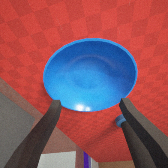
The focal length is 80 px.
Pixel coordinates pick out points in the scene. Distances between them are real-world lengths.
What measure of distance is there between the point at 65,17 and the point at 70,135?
0.50 meters

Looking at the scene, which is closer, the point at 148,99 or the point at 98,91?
the point at 98,91

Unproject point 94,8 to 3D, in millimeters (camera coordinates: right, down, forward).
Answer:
(15, -105, 114)

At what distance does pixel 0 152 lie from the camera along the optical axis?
108.2 centimetres

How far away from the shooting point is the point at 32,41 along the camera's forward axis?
5.45 inches

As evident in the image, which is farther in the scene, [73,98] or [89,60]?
[73,98]

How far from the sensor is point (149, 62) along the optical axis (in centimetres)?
16.9

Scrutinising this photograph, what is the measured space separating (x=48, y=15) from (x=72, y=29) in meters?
0.04

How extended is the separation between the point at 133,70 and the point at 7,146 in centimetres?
181.0

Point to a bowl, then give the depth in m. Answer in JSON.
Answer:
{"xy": [90, 74], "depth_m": 0.181}

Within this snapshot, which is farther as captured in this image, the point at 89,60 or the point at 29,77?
the point at 29,77

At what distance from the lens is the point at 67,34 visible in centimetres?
13.4

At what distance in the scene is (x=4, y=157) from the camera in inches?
43.53

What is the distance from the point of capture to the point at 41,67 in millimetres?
170

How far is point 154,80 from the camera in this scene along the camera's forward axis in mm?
201

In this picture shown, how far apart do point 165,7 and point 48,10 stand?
16.4 cm

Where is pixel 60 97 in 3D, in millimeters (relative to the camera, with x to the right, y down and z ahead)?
(-55, 32, 189)

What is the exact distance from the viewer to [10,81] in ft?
0.63
